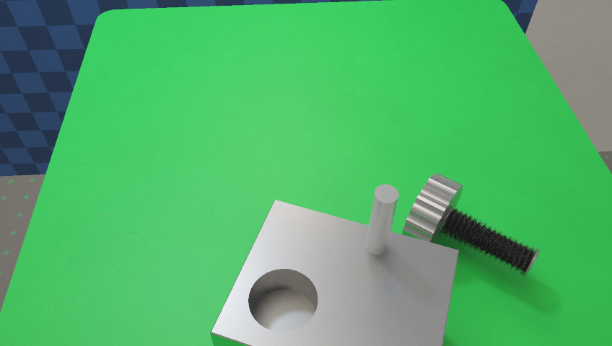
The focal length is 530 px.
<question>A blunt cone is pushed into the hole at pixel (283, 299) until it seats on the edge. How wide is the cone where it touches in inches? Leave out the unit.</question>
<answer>1.2</answer>
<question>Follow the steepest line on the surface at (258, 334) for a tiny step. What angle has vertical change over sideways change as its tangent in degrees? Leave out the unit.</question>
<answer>0</answer>
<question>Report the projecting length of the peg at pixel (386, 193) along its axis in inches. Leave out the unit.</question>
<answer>1.6</answer>
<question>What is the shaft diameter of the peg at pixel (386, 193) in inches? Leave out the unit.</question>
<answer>0.4</answer>
